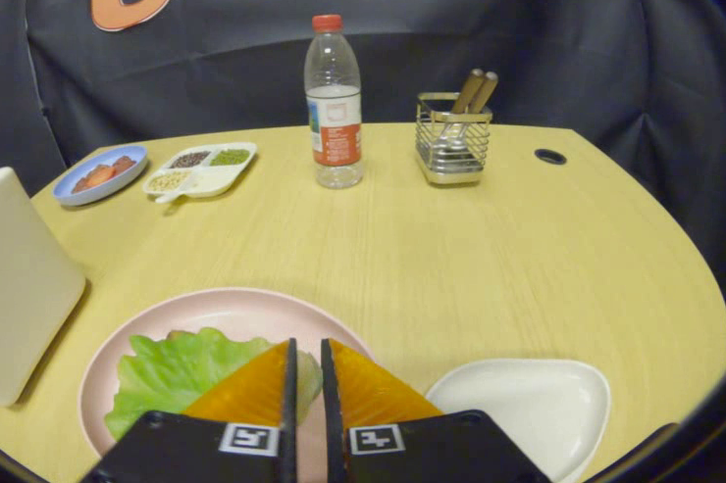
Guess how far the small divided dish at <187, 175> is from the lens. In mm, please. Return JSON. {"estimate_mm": 444}
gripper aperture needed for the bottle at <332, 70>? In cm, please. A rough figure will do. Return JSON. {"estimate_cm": 6}
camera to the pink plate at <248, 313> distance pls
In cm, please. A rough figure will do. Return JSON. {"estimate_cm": 22}
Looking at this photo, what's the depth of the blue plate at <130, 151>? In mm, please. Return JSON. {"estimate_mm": 555}
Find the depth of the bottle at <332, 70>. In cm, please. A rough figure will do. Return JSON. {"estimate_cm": 31}
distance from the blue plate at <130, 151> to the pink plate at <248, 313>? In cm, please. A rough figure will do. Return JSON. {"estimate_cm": 52}
